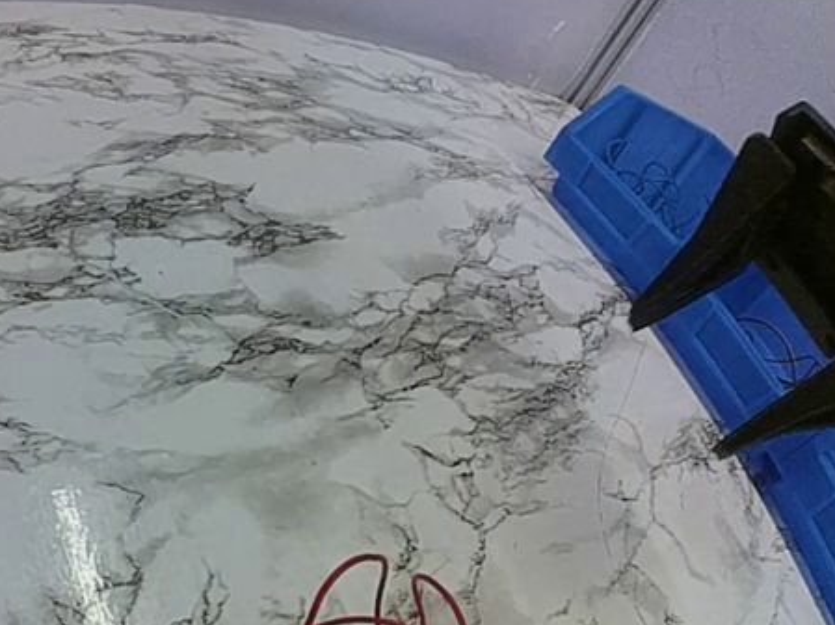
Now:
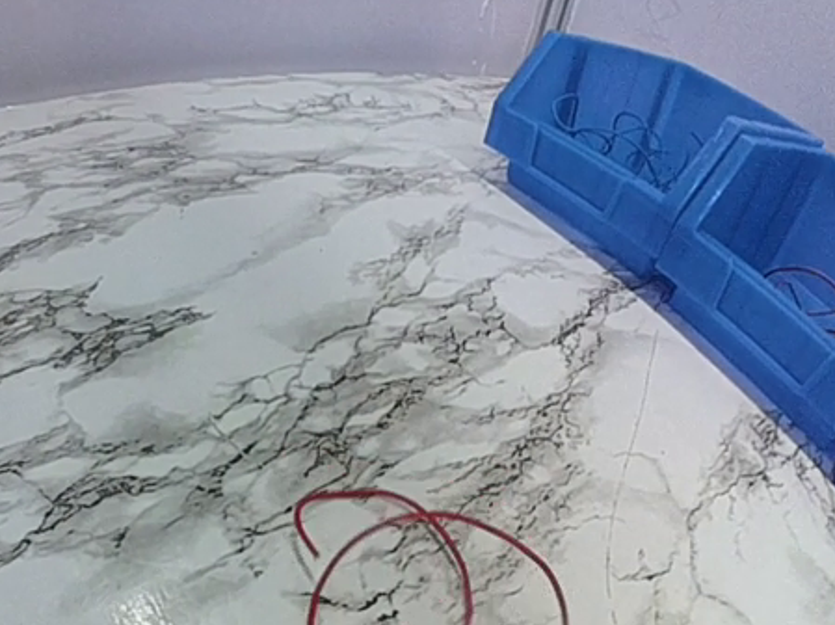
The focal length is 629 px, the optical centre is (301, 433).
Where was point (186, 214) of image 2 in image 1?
[315, 150]
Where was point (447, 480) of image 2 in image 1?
[503, 398]
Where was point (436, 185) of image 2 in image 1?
[498, 180]
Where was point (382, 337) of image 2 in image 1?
[462, 288]
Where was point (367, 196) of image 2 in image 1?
[448, 175]
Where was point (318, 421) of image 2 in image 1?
[422, 335]
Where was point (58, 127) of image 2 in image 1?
[192, 39]
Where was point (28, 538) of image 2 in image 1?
[221, 366]
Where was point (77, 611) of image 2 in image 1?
[263, 425]
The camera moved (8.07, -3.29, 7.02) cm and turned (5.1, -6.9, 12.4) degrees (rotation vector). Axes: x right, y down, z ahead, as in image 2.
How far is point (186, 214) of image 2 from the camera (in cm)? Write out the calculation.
In image 1: (315, 150)
Lens distortion: too large to triangulate
Depth ~ 31.9 cm
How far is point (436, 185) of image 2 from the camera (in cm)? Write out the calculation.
In image 1: (498, 180)
Lens distortion: too large to triangulate
Depth ~ 38.3 cm
